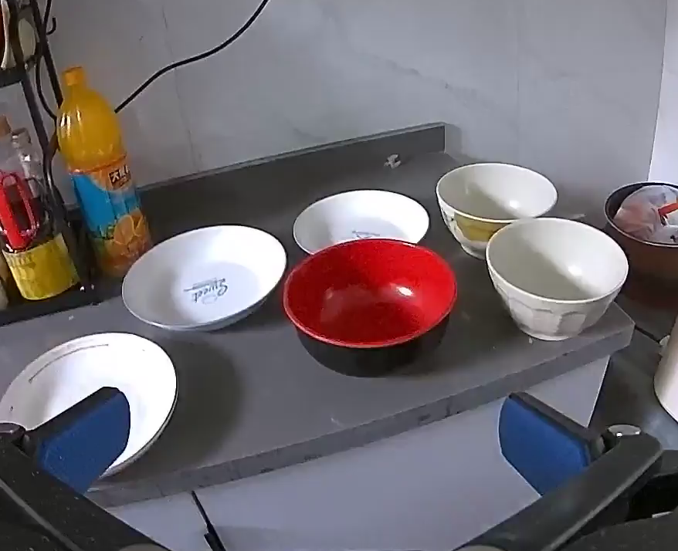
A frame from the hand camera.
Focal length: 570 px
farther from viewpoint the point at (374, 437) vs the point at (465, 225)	the point at (465, 225)
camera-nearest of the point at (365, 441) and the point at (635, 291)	the point at (365, 441)
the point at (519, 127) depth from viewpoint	1047 mm
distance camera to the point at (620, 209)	1039 mm
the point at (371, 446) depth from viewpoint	562 mm
